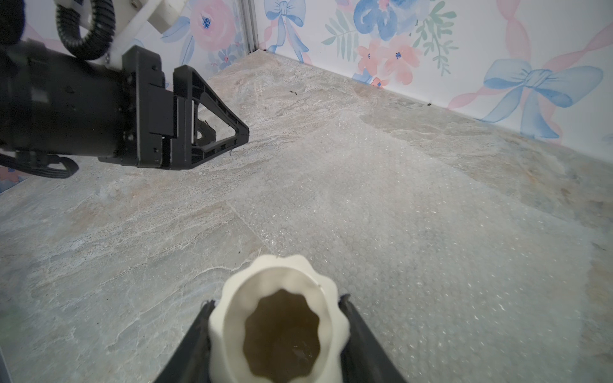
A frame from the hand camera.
The distance between the lens and the bubble wrap at x=414, y=238 is 29.7 cm.
To line up with the bubble wrap at x=414, y=238, the gripper must shift right.
The gap from the gripper tips to the cream-white ribbed vase at x=229, y=318 is around 3.0 cm.
